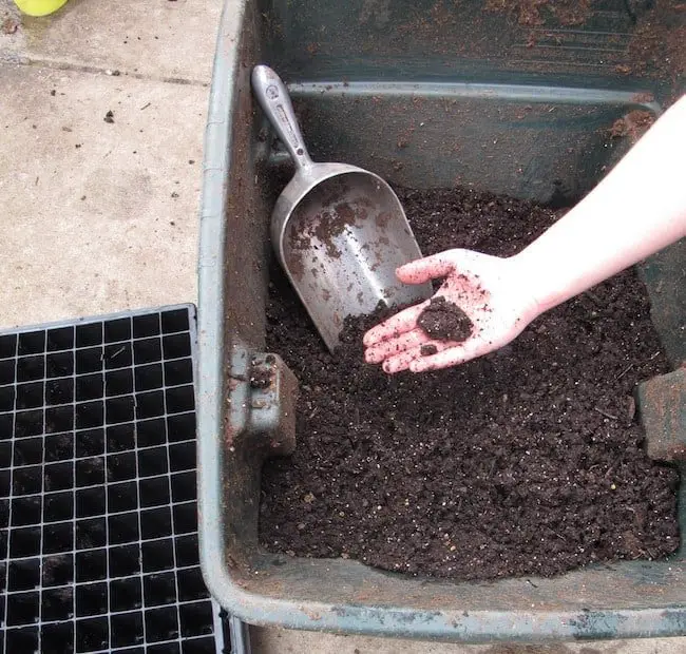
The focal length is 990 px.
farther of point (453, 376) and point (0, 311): point (0, 311)
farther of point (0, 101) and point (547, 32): point (0, 101)
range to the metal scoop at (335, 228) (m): 1.006
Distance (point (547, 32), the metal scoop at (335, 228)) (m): 0.277
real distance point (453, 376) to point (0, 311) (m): 0.585
